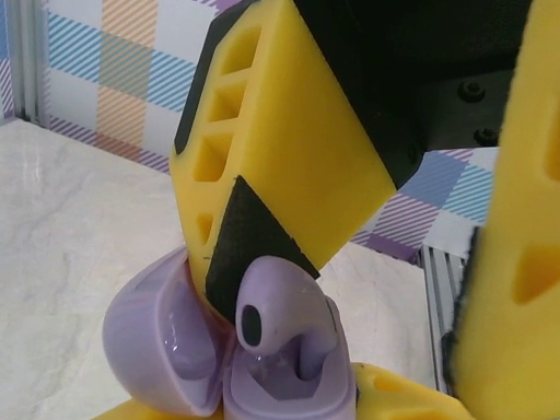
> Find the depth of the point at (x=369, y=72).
approximately 4 inches
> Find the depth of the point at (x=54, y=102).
approximately 31 inches
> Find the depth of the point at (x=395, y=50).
approximately 4 inches
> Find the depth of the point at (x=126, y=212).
approximately 23 inches
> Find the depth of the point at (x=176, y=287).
approximately 3 inches
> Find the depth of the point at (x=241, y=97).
approximately 3 inches
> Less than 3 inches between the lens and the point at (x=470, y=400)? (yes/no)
yes
